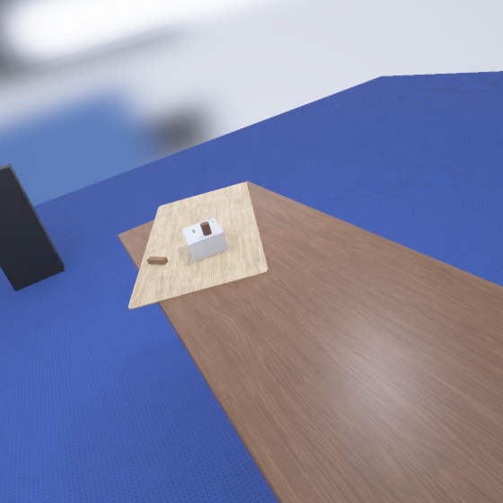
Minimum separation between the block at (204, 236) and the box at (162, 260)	0.06 m
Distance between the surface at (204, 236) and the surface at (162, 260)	0.13 m
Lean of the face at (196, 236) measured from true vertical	89 degrees
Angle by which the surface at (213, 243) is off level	90 degrees
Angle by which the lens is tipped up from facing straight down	63 degrees
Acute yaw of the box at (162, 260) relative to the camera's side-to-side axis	28 degrees
